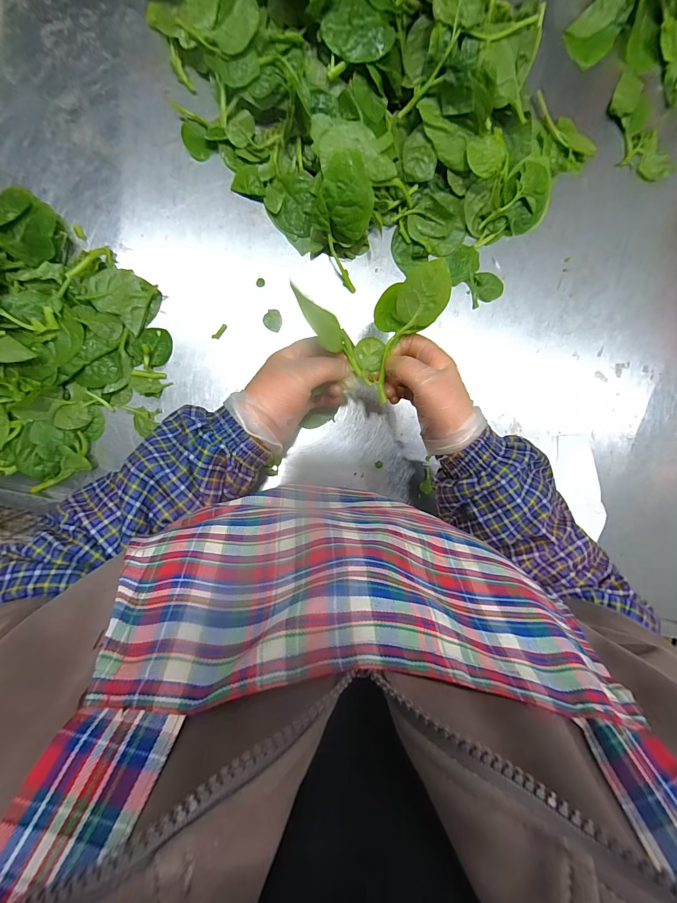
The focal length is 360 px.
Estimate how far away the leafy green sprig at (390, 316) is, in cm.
33.3
